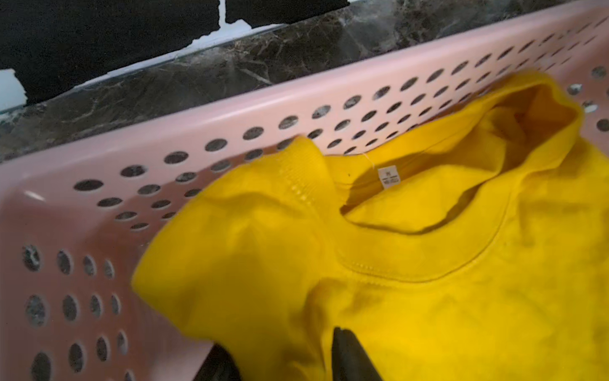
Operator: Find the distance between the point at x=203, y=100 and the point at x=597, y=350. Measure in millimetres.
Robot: About 249 millimetres.
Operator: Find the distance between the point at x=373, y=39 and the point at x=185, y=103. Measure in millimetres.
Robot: About 153 millimetres.
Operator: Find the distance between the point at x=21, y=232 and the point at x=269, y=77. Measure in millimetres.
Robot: About 161 millimetres.
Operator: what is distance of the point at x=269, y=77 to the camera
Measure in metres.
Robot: About 0.201 metres.
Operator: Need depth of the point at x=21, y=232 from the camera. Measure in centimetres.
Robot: About 8.1 centimetres.
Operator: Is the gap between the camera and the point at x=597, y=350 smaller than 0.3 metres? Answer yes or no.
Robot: Yes.
